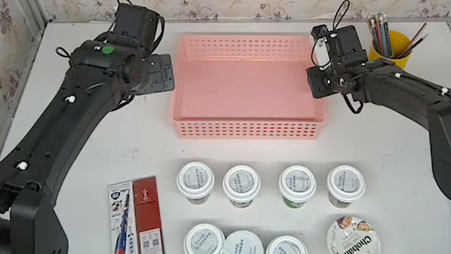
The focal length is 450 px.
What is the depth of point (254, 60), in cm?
114.0
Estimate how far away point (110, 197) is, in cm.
89.7
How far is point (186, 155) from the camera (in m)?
0.982
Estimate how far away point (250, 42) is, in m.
1.111
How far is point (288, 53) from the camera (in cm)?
113.3
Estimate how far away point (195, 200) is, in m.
0.885
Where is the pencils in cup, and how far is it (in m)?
(375, 22), 0.994 m
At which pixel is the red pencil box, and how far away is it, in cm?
(150, 228), 86.0 cm
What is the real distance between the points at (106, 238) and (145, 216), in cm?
8.0
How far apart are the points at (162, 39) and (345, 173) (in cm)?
44.3
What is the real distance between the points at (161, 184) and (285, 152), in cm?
27.2
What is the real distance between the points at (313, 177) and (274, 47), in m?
0.373
